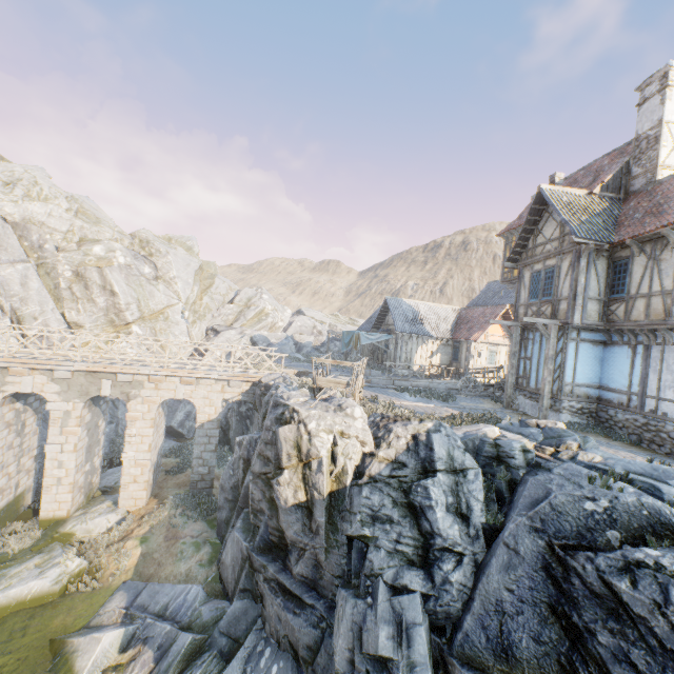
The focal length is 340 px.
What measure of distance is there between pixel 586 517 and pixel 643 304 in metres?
8.53

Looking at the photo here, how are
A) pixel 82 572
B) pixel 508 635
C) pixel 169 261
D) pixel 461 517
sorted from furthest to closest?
1. pixel 169 261
2. pixel 82 572
3. pixel 461 517
4. pixel 508 635

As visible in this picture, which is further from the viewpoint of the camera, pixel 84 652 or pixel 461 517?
pixel 84 652

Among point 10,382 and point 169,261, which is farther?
point 169,261

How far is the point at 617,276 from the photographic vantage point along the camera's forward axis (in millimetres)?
12398

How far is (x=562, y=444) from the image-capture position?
8.95 m

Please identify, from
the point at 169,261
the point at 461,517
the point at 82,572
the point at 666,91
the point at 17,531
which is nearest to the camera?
the point at 461,517

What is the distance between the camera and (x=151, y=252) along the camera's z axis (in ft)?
116

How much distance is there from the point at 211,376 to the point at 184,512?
6.15 m

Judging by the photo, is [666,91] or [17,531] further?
[17,531]

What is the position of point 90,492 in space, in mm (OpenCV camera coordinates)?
(-12778, 8038, 17438)

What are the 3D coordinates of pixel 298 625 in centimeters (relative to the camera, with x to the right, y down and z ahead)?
(-95, 712, 833)

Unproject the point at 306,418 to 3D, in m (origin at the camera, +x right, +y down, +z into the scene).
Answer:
(-0.88, 2.38, 9.84)

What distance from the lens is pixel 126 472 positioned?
15.8 meters

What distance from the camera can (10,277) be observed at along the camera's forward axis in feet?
77.3

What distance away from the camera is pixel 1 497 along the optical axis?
15.2m

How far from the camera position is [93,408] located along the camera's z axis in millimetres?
16641

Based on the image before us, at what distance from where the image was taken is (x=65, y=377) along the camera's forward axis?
14.8m

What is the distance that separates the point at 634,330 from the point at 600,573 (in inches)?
385

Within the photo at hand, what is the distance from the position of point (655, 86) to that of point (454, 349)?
18867 mm

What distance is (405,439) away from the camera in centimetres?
917

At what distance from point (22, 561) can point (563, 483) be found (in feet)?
58.9

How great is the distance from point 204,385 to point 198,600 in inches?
341
